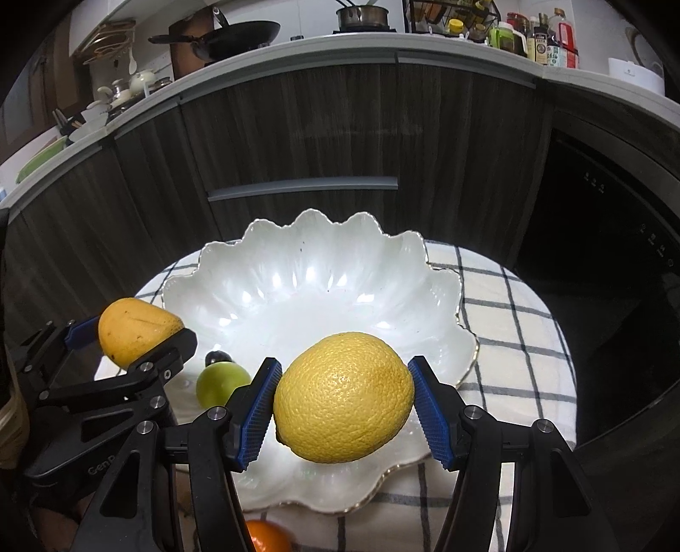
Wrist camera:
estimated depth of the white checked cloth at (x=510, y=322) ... 242 millimetres
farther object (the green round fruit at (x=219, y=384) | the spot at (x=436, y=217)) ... the spot at (x=436, y=217)
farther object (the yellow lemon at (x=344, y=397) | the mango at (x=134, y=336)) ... the mango
